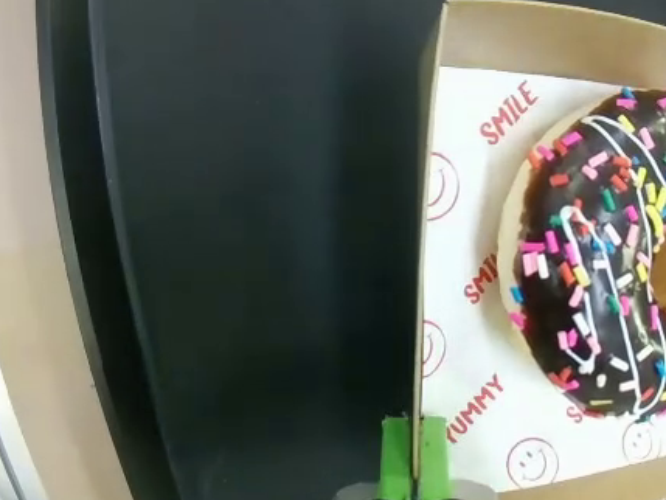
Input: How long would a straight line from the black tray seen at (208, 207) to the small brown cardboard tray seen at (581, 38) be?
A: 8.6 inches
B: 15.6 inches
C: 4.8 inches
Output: C: 4.8 inches
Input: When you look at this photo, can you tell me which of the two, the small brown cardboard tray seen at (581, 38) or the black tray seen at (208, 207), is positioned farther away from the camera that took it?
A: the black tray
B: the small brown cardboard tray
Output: A: the black tray
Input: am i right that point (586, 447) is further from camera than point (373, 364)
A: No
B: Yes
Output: A: No
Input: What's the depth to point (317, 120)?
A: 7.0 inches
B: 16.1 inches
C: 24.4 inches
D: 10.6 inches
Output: A: 7.0 inches
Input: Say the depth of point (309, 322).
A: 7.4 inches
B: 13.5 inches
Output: A: 7.4 inches
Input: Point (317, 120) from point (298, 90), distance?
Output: 0.4 inches.
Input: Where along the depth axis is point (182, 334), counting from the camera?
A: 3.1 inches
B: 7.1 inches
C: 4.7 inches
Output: B: 7.1 inches
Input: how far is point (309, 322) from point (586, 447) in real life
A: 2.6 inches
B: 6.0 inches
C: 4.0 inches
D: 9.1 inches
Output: C: 4.0 inches
